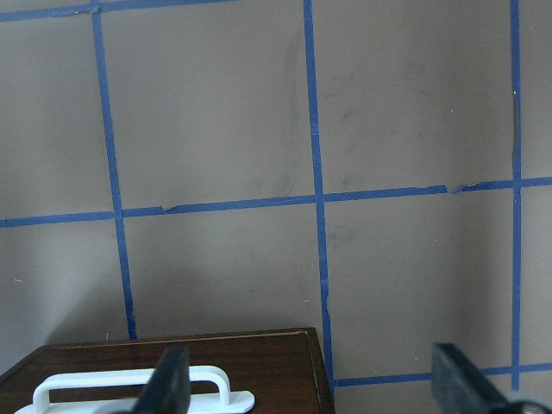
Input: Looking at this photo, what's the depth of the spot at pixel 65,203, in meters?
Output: Roughly 0.483 meters.
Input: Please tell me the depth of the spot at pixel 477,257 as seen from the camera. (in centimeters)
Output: Roughly 49.3 centimeters.
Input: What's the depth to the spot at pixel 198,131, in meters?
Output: Roughly 0.474 meters.
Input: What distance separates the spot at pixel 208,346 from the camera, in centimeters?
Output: Roughly 47.1 centimeters.
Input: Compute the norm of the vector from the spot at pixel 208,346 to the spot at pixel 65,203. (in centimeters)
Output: Roughly 24.4 centimeters.
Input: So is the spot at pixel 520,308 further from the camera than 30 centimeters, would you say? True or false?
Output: True.
